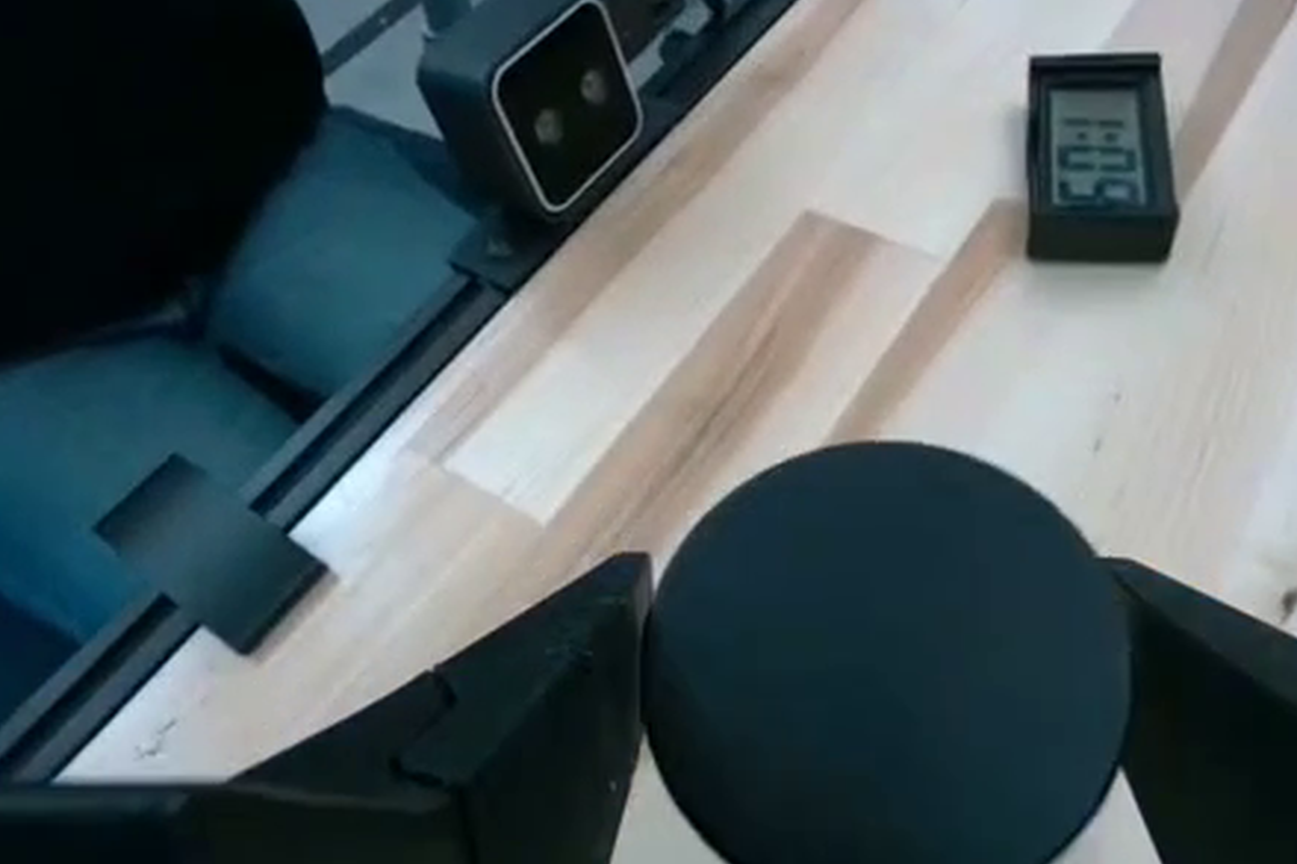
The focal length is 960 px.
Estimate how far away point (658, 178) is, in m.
0.28
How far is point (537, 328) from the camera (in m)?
0.25
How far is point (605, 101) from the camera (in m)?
0.26
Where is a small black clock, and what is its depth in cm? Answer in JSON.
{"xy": [1103, 154], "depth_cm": 24.3}
